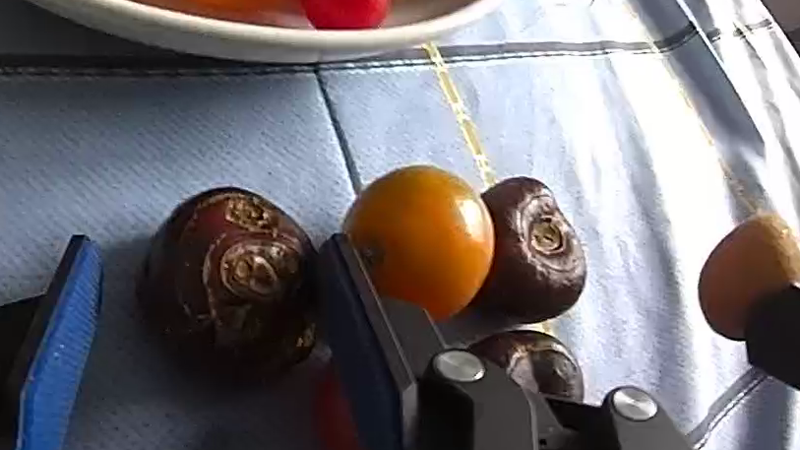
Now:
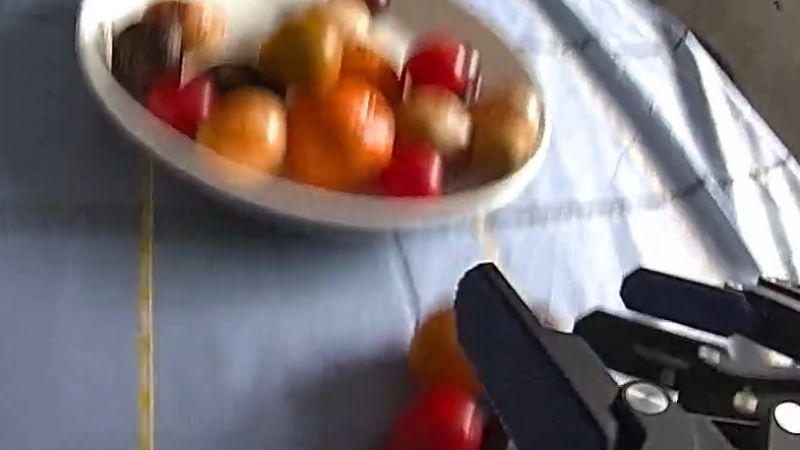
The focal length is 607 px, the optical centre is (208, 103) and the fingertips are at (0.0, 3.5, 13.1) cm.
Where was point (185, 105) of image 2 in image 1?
out of view
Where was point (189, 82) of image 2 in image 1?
out of view
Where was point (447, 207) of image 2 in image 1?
[390, 32]
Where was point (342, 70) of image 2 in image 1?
out of view
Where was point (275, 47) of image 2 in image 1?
out of view
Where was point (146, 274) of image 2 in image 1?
out of view
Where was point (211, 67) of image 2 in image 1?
out of view
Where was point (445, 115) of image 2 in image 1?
out of view
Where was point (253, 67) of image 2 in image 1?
out of view
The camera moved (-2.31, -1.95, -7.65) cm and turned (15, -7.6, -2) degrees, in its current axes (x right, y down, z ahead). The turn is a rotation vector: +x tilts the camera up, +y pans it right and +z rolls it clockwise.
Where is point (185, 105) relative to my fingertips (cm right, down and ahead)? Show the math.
Same point in image 1: out of view, so can't triangulate
Depth by eye ≈ 25.5 cm
Right of the camera = (x − centre x) × depth ÷ focal length = (185 − 208) × 25.5 ÷ 607 = -1.0 cm
Down from the camera = (y − centre y) × depth ÷ focal length = (105 − 103) × 25.5 ÷ 607 = 0.1 cm
Offset = (right, down, depth) − fingertips = (-1.0, 0.1, 25.5) − (0.0, 3.5, 13.1) = (-1.0, -3.4, 12.4) cm
Is that point where the fingertips would close? no
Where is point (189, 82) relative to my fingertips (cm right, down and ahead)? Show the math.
Same point in image 1: out of view, so can't triangulate
Depth by eye ≈ 26.5 cm
Right of the camera = (x − centre x) × depth ÷ focal length = (189 − 208) × 26.5 ÷ 607 = -0.8 cm
Down from the camera = (y − centre y) × depth ÷ focal length = (82 − 103) × 26.5 ÷ 607 = -0.9 cm
Offset = (right, down, depth) − fingertips = (-0.8, -0.9, 26.5) − (0.0, 3.5, 13.1) = (-0.8, -4.4, 13.4) cm
Is that point where the fingertips would close? no
